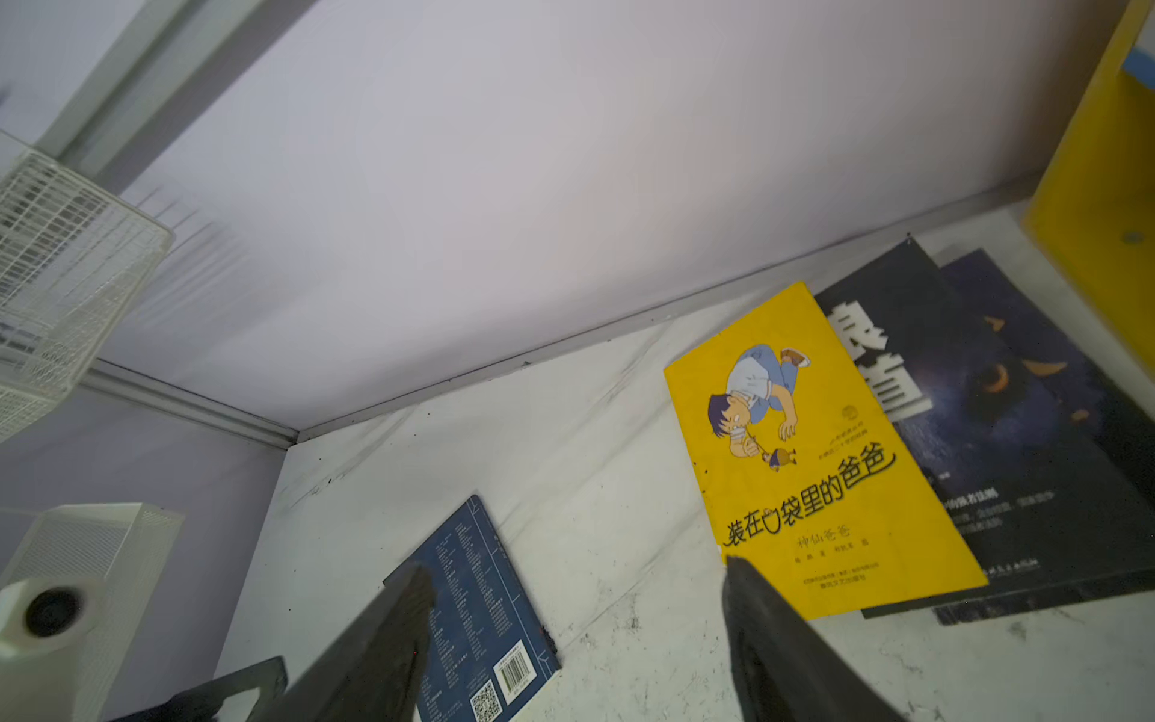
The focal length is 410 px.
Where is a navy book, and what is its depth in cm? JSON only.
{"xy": [491, 665], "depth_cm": 36.5}
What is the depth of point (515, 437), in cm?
47.4
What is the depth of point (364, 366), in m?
0.576
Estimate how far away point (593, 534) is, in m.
0.379
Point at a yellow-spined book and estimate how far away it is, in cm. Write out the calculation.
Pixel: (824, 505)
Opposite edges: (717, 542), (895, 431)
Apparent span = √((895 − 717)² + (542 − 431)²) = 210 px
Real span ≈ 14.4 cm
Distance = focal length × real span / apparent span = 410 × 14.4 / 210 = 28.1 cm
